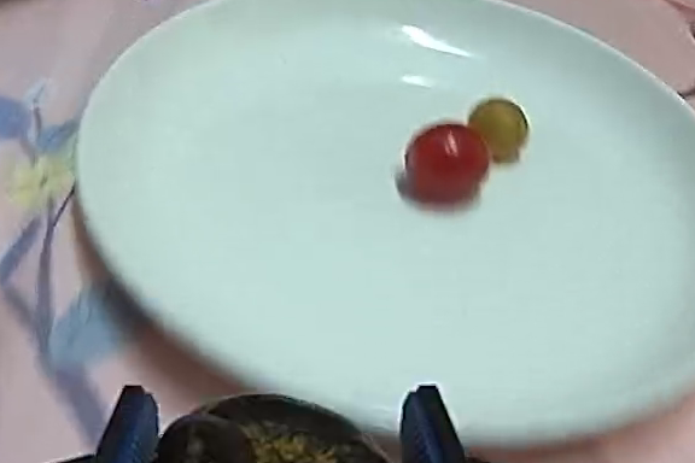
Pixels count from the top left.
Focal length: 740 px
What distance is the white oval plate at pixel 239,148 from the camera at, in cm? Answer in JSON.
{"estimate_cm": 29.6}

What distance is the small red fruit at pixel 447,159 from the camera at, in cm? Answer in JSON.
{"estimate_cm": 26.6}

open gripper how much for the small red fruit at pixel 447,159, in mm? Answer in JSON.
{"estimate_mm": 33}

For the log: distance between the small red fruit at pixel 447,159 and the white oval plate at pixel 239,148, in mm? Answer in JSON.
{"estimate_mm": 83}

